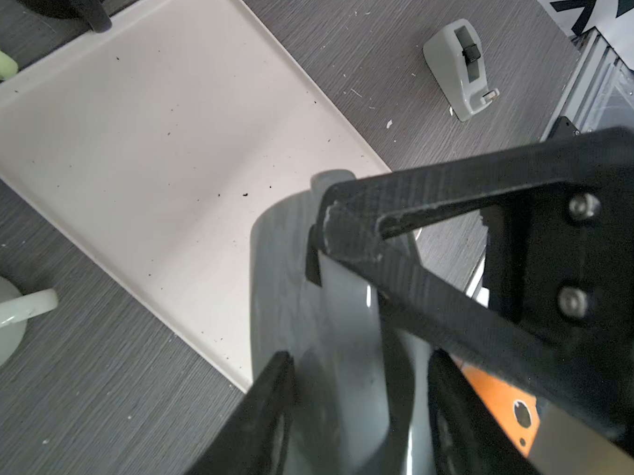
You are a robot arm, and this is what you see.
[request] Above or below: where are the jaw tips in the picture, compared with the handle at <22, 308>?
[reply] In the picture, the jaw tips are below the handle at <22, 308>.
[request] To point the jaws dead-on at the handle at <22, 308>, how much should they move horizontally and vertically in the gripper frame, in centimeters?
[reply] You'd move 23 cm to the left and 8 cm down.
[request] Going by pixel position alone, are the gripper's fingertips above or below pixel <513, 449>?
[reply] In the image, the gripper's fingertips are above pixel <513, 449>.
